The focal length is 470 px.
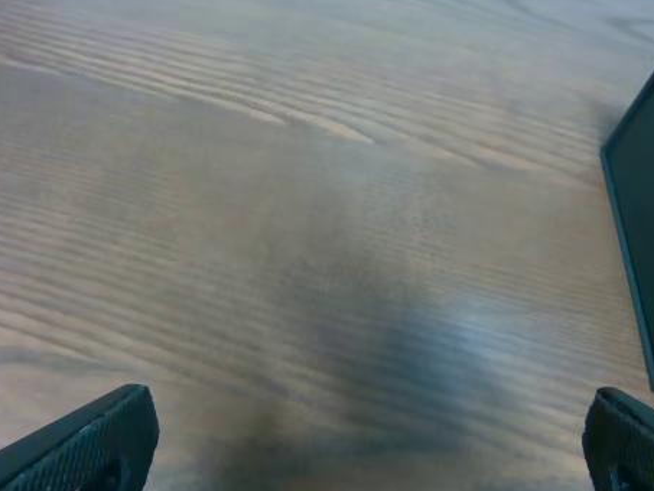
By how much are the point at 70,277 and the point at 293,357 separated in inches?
4.75

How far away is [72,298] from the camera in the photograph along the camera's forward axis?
0.239 m

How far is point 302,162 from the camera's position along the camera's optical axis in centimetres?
30.1

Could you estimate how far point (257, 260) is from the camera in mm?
257

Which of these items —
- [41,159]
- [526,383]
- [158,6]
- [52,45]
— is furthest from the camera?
[158,6]

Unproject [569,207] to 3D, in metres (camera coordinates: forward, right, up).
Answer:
(0.290, 0.157, 0.025)

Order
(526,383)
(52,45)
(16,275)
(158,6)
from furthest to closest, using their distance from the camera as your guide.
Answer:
(158,6)
(52,45)
(16,275)
(526,383)

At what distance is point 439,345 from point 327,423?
6.7cm

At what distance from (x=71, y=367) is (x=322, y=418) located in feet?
0.378

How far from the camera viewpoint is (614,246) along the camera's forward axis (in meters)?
0.274

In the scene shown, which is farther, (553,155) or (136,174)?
(553,155)

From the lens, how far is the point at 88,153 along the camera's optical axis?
0.970 ft

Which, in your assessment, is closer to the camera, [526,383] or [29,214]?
[526,383]

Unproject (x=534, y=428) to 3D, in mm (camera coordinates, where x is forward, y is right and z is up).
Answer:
(209, 97, -85)

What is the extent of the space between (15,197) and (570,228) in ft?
1.066

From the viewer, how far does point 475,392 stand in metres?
0.219

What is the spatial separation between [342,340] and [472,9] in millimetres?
357

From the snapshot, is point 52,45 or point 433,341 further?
point 52,45

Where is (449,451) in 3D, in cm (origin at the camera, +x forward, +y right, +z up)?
(20.3, 5.5, -9.1)

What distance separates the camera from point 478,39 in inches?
15.71

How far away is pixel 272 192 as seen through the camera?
285mm

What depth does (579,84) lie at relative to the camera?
0.370 meters

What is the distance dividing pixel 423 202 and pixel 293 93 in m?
0.130
